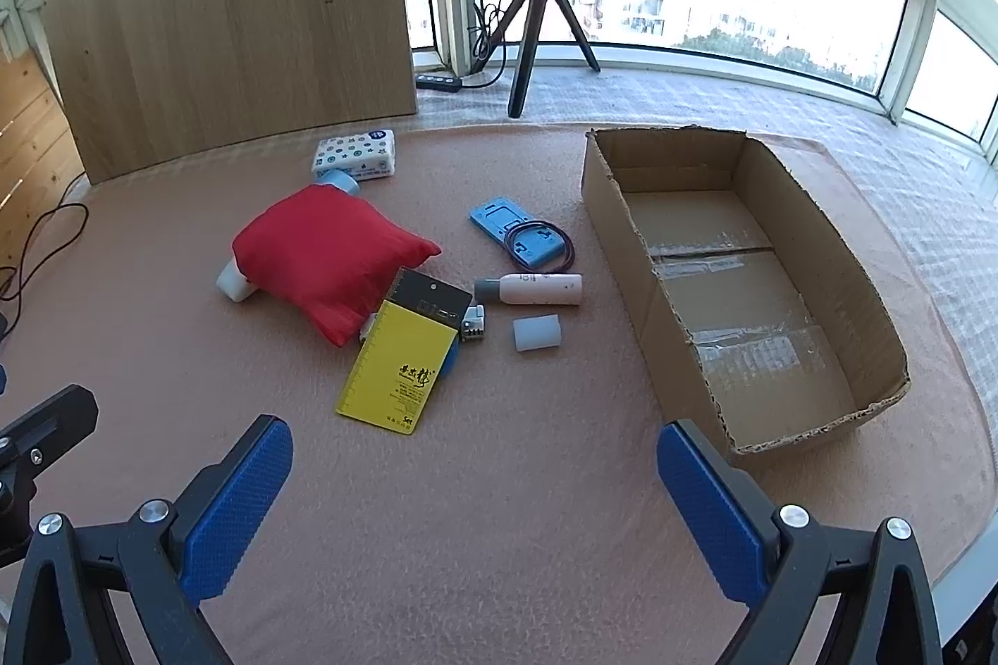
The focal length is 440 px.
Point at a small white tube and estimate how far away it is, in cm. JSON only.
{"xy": [531, 290], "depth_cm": 27.7}
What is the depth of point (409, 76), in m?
0.436
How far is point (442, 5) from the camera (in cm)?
46.3
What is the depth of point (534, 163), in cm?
38.9
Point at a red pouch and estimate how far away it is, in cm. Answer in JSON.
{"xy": [330, 257], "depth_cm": 26.3}
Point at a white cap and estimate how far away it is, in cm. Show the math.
Position in the image: (536, 332)
Edge pixels: (513, 336), (561, 330)
Span in pixels = sqrt((561 - 513)^2 + (336 - 330)^2) = 48 px
Physical span ≈ 3.0 cm
Distance = focal length * physical span / span in pixels = 440 * 3.0 / 48 = 27.5 cm
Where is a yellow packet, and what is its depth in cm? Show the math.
Position in the image: (401, 370)
Edge pixels: (375, 426), (438, 279)
Span in pixels = sqrt((438 - 375)^2 + (426 - 279)^2) = 160 px
Physical span ≈ 9.4 cm
Distance = focal length * physical span / span in pixels = 440 * 9.4 / 160 = 25.9 cm
